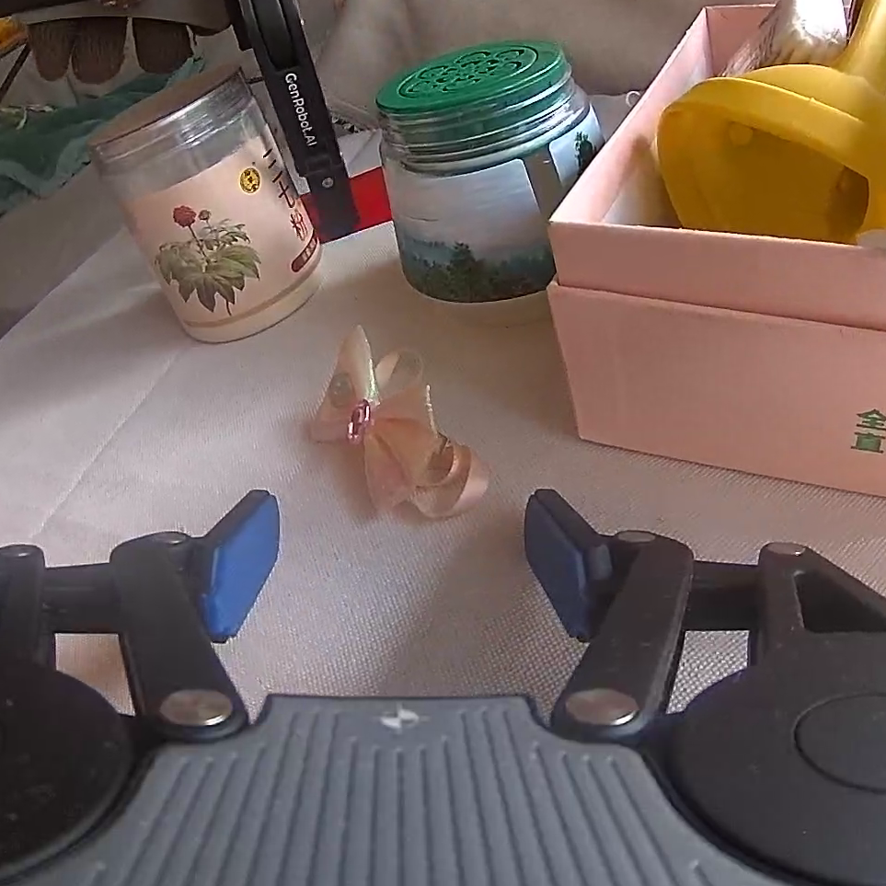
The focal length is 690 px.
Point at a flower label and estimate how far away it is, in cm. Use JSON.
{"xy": [212, 215], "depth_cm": 25.5}
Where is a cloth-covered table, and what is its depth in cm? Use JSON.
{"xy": [97, 422], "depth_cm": 27.4}
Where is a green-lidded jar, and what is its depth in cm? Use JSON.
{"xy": [483, 178], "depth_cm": 19.9}
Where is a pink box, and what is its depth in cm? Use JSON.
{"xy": [824, 368], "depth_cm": 12.3}
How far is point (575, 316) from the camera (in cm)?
15.5
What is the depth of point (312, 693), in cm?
14.7
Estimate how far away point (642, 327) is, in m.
0.146
